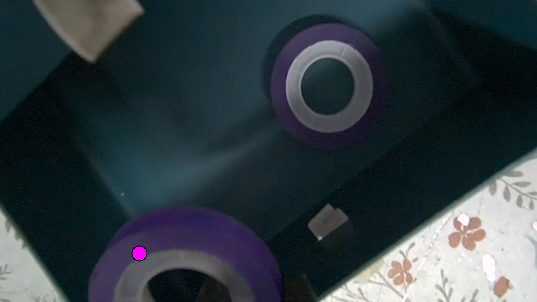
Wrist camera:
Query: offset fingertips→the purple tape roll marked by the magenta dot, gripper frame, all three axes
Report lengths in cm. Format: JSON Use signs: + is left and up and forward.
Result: {"left_cm": 3.1, "up_cm": 1.8, "forward_cm": -0.2}
